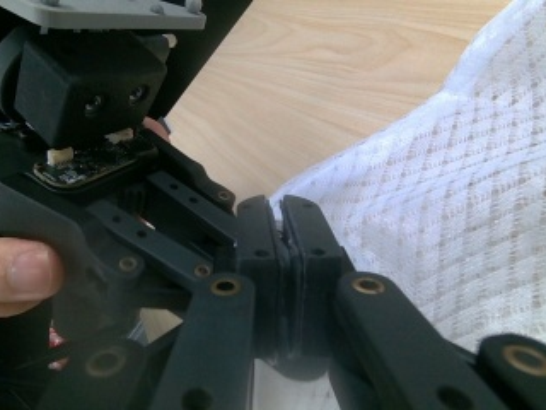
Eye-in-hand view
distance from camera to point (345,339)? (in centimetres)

approx. 6.9 cm

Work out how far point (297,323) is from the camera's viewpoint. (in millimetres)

approx. 78 mm

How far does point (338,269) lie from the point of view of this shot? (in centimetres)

approx. 7.7 cm

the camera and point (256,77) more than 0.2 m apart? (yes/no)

yes

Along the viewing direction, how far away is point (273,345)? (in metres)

approx. 0.079 m

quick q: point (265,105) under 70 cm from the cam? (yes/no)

yes

